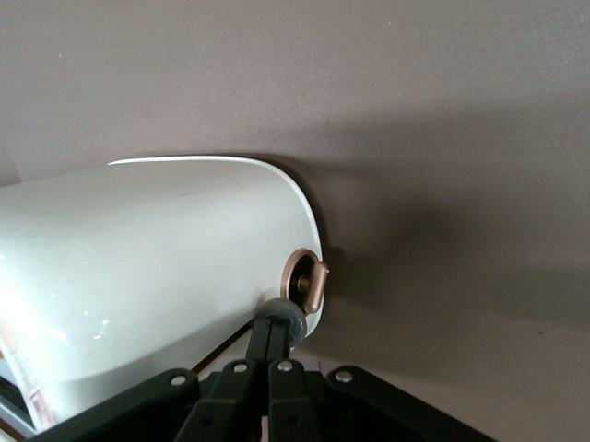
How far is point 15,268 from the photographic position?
0.374 feet

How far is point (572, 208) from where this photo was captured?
0.525ft

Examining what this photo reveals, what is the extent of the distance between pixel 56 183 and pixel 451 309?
0.227m

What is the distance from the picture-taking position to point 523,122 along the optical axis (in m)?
0.160

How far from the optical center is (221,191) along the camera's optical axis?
17.8 cm

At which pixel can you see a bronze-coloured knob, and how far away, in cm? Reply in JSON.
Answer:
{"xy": [312, 280], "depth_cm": 19.5}

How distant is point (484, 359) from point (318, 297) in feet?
0.341

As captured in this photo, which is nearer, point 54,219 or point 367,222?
point 54,219

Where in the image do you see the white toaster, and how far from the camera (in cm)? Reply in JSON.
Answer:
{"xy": [147, 276], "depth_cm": 12.9}

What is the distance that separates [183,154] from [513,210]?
224 mm

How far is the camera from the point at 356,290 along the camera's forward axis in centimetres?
23.3

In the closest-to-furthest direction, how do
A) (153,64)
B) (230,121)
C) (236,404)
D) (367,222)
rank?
1. (236,404)
2. (367,222)
3. (230,121)
4. (153,64)

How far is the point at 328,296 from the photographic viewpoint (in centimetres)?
24.5

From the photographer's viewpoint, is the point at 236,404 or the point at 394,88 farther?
the point at 394,88

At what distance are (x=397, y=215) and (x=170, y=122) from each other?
7.30 inches

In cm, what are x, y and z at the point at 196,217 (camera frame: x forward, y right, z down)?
(15.6, -4.5, -0.2)

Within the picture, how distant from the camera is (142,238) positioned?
0.135 metres

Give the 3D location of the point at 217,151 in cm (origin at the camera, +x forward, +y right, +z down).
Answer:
(25.6, -5.9, -5.1)

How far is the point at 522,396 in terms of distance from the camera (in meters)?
0.198
